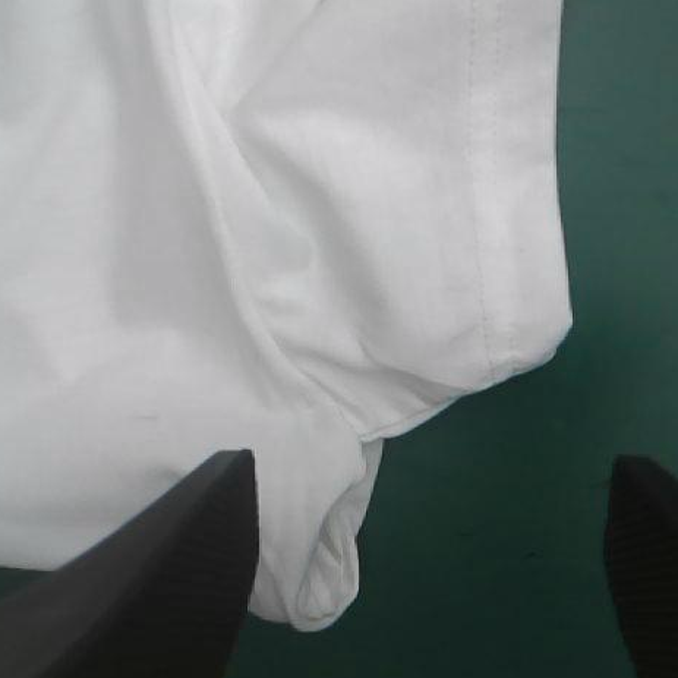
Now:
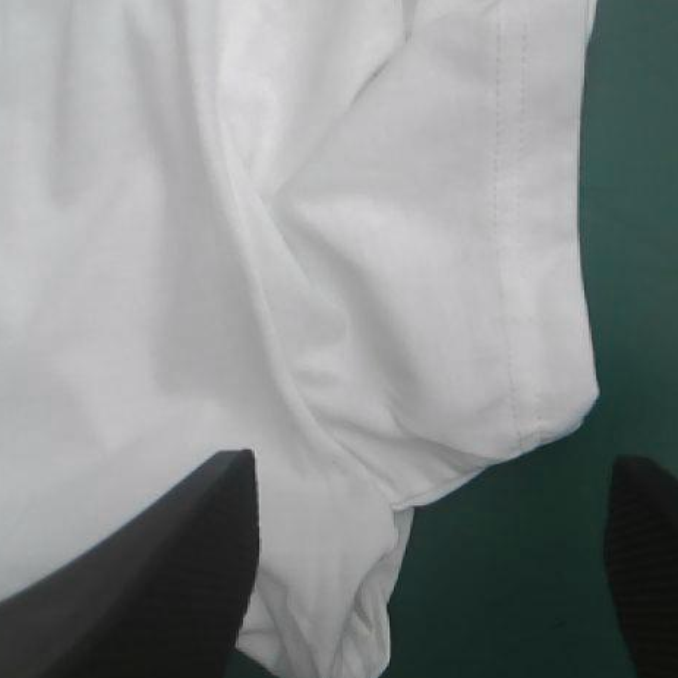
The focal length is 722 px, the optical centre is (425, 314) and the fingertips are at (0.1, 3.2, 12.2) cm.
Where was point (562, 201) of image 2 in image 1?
[539, 119]
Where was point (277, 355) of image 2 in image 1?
[239, 282]
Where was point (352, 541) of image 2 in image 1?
[318, 471]
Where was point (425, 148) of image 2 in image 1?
[394, 59]
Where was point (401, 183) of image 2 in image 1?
[369, 98]
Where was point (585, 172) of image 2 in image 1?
[562, 85]
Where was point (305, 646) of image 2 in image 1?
[269, 576]
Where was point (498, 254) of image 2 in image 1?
[472, 175]
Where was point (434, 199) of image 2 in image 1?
[403, 116]
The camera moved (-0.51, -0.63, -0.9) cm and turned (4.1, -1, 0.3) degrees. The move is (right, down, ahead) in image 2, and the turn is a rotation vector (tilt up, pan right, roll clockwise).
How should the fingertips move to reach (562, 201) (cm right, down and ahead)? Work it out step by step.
Match in image 1: (539, 119)
Lens distortion: small
With the camera's turn undone = (539, 119) rotated by (-4.1, 1, -0.3) degrees = (549, 172)
Shift in y = 172 - 201 = -29 px
Pixels from centre = 172 - 314 = -142 px
Depth = (focal length * move down - pixels from centre * move ahead) / shift = (722 * (-0.63) - (-142) * (-0.9)) / (-29) = (-454.86 - 127.8) / (-29) = -582.66 / (-29) = 20.1 cm
Right of the camera = (x - centre x) * depth / focal length = (562 - 425) * 20.1 / 722 = 3.8 cm
Down from the camera = (y - centre y) * depth / focal length = (201 - 314) * 20.1 / 722 = -3.1 cm
Offset = (right, down, depth) - fingertips = (3.8, -3.1, 20.1) - (0.1, 3.2, 12.2) = (3.7, -6.3, 7.9) cm
Between the fingers? no
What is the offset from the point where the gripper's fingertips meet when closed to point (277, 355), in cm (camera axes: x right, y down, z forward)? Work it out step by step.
Match in image 1: (239, 282)
Lens distortion: small
With the camera's turn undone = (239, 282) rotated by (-4.1, 1, -0.3) degrees = (252, 335)
Shift in x = 252 - 277 = -25 px
Pixels from centre = 252 - 425 = -173 px
Depth = (focal length * move right - pixels from centre * move ahead) / shift = (722 * (-0.51) - (-173) * (-0.9)) / (-25) = (-368.22 - 155.7) / (-25) = -523.92 / (-25) = 21.0 cm
Right of the camera = (x - centre x) * depth / focal length = (277 - 425) * 21.0 / 722 = -4.3 cm
Down from the camera = (y - centre y) * depth / focal length = (355 - 314) * 21.0 / 722 = 1.2 cm
Offset = (right, down, depth) - fingertips = (-4.3, 1.2, 21.0) - (0.1, 3.2, 12.2) = (-4.4, -2.0, 8.8) cm
Between the fingers? no
